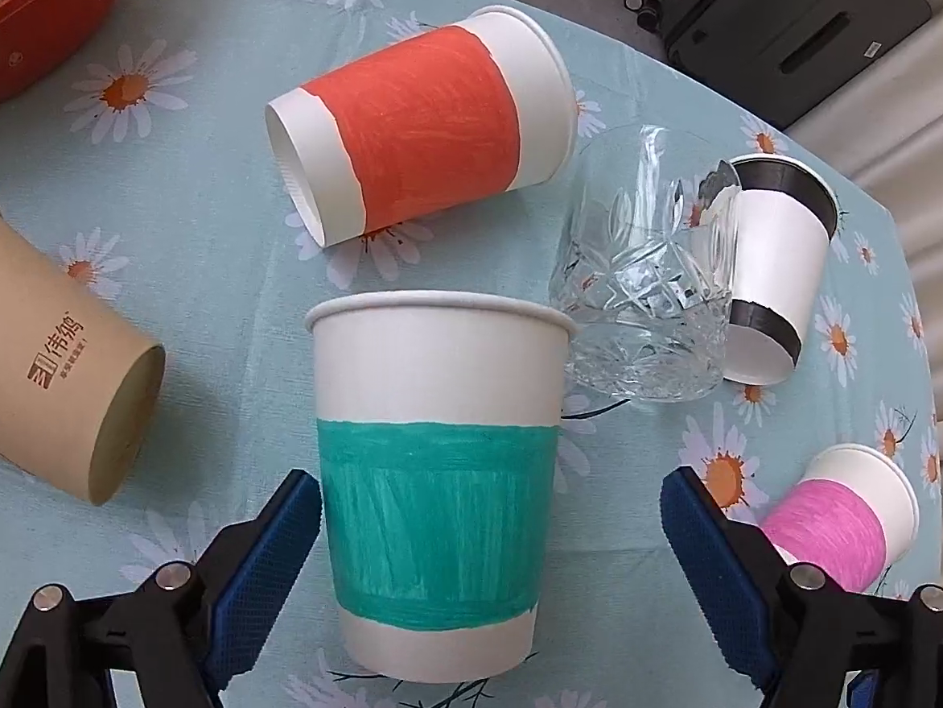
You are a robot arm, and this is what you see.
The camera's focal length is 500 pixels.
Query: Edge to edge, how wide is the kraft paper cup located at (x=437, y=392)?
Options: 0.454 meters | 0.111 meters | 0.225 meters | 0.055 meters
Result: 0.055 meters
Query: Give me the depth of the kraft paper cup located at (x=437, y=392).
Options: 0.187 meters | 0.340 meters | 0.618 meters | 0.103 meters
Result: 0.103 meters
